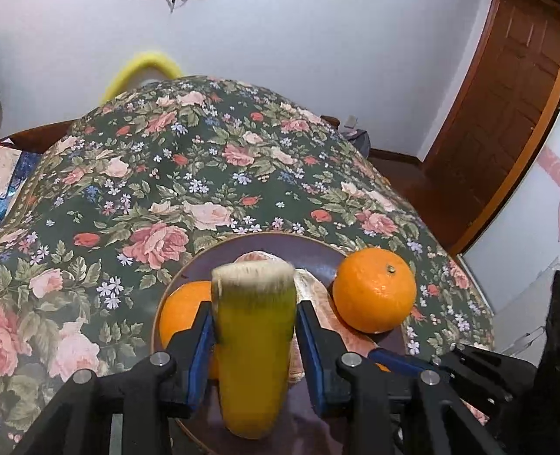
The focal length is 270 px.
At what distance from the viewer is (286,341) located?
0.107 m

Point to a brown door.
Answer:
[509,105]

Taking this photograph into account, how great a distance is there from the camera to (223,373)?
0.108 meters

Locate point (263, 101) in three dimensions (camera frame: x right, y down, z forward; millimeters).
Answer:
(-30, -266, 522)

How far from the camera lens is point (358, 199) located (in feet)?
1.203

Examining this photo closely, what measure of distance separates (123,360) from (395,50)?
6.222 ft

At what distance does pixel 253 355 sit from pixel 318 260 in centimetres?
13.8

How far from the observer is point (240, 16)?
97.5 centimetres

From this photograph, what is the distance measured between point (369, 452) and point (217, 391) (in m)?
0.133

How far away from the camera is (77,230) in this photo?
0.695ft

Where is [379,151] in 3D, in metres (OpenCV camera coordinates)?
(0.792, -0.603, 1.950)

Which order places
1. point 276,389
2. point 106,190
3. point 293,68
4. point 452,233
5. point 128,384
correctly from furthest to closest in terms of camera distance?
1. point 452,233
2. point 293,68
3. point 106,190
4. point 276,389
5. point 128,384

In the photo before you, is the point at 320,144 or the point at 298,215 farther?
the point at 320,144

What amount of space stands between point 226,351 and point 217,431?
0.246 feet

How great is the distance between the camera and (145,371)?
0.211 ft

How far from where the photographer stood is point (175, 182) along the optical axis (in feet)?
1.062

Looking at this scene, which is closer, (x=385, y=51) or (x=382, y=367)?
(x=382, y=367)

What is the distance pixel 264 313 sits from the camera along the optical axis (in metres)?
0.101
